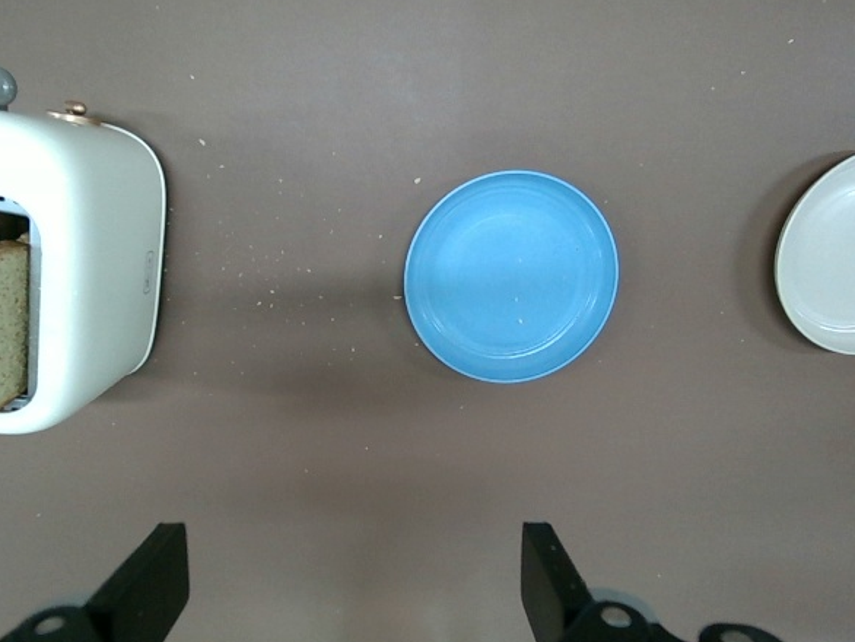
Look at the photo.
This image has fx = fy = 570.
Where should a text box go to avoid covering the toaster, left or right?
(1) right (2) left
(1)
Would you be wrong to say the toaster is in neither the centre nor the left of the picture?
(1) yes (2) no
(1)
